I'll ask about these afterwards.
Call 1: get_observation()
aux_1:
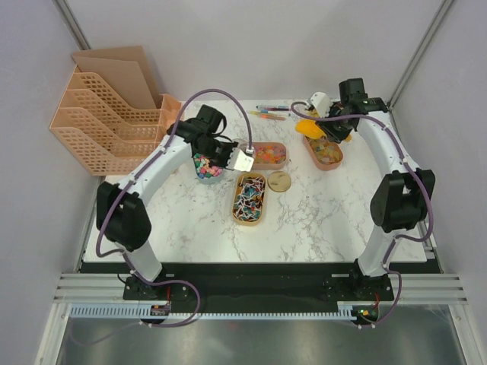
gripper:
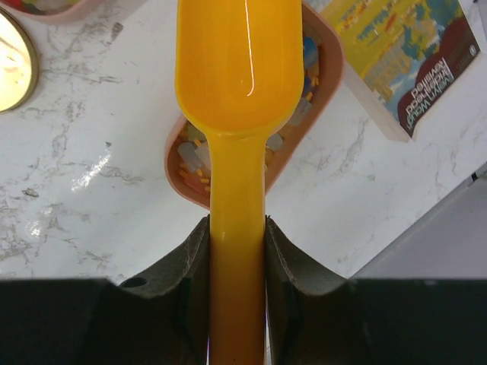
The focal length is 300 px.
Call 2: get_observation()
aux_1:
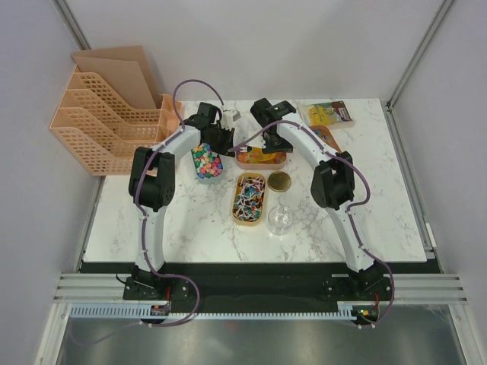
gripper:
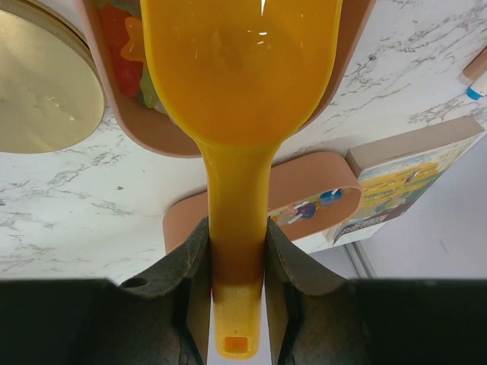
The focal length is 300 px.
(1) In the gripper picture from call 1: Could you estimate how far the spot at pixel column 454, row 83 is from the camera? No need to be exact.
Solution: The depth of the spot at pixel column 454, row 83 is 32 cm.
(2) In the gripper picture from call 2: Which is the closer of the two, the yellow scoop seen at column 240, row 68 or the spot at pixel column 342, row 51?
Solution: Of the yellow scoop seen at column 240, row 68 and the spot at pixel column 342, row 51, nearest the camera position is the yellow scoop seen at column 240, row 68.
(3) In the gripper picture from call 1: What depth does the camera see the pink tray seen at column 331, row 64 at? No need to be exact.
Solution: The pink tray seen at column 331, row 64 sits 27 cm from the camera.
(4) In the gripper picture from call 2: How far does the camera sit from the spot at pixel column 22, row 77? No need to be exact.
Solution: The distance between the lens and the spot at pixel column 22, row 77 is 13 cm.
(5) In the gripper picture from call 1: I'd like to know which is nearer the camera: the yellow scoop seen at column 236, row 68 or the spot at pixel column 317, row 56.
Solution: The yellow scoop seen at column 236, row 68 and the spot at pixel column 317, row 56 differ in depth, and the closer of them is the yellow scoop seen at column 236, row 68.
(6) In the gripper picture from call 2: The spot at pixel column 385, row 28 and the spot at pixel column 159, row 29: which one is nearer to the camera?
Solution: In the depth comparison of the spot at pixel column 385, row 28 and the spot at pixel column 159, row 29, the closer one is the spot at pixel column 159, row 29.
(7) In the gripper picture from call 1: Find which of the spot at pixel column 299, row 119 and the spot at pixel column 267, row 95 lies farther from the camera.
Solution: Between the spot at pixel column 299, row 119 and the spot at pixel column 267, row 95, the greater distance from the camera belongs to the spot at pixel column 299, row 119.
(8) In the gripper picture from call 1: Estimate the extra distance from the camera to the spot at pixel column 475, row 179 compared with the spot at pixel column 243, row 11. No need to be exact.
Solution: With the spot at pixel column 243, row 11 set to zero depth, the spot at pixel column 475, row 179 sits at 32 cm.
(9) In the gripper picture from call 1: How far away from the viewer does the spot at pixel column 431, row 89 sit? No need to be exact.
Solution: The range from the camera to the spot at pixel column 431, row 89 is 32 cm.
